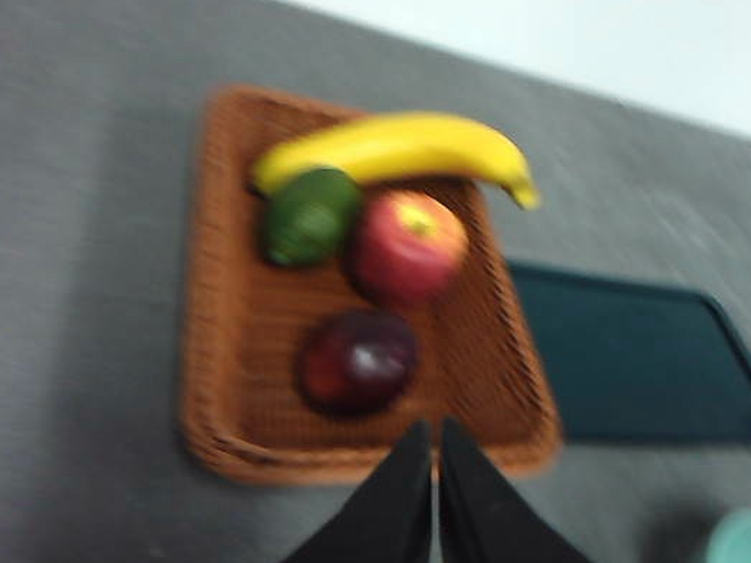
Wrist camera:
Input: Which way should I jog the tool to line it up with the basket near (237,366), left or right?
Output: left
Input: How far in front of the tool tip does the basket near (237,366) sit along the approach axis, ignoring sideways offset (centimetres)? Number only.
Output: 21.4
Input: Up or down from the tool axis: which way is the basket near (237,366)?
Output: down
